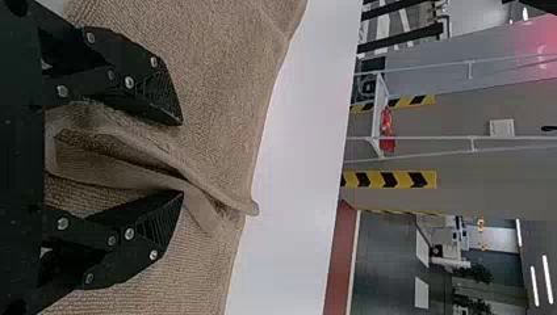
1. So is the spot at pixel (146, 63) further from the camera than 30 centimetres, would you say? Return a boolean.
False
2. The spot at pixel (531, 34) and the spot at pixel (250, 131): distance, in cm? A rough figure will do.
255
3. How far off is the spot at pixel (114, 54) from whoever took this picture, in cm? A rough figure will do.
14
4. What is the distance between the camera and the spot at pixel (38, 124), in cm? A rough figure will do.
10
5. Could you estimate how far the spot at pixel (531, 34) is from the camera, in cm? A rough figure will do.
194
